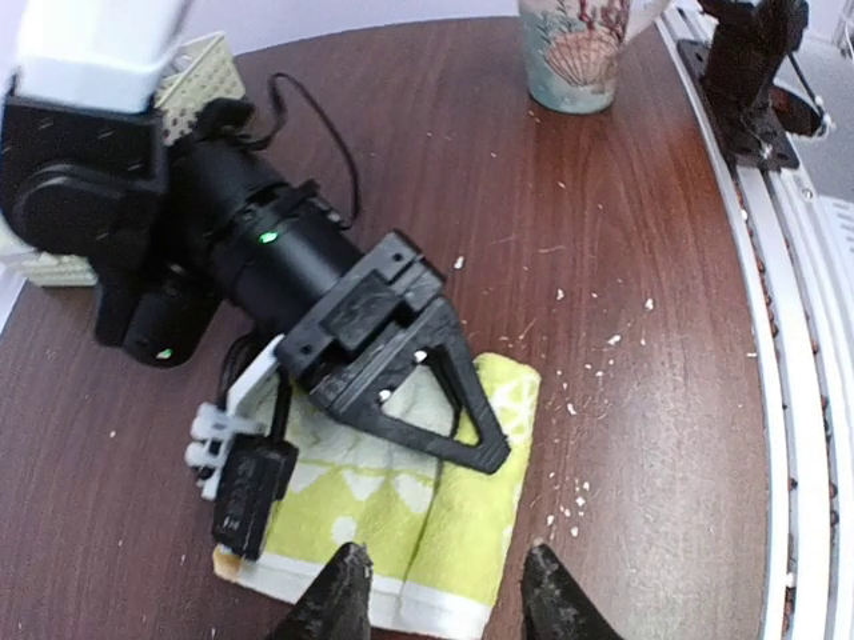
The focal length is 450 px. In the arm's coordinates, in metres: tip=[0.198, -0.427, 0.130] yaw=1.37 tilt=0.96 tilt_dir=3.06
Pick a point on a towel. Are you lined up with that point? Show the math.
Towel: pixel (434, 523)
Spot straight below the gripper: (480, 566)
Offset right in the image ≈ -0.020 m
Offset up in the image ≈ 0.020 m
Image right, in the arm's axes = (cos(yaw), sin(yaw)) = (cos(1.37), sin(1.37)) = (0.199, 0.980)
Image up, in the arm's axes = (-sin(yaw), cos(yaw)) = (-0.980, 0.199)
Move = offset right × image right + offset up × image up = -0.020 × (0.199, 0.980) + 0.020 × (-0.980, 0.199) = (-0.024, -0.016) m
Target = tip + move = (0.198, -0.427) + (-0.024, -0.016) = (0.174, -0.443) m
Distance to move = √((-0.024)² + (-0.016)²) = 0.029 m
Lined up (within 0.02 m)? 0.029 ≥ 0.02, so no
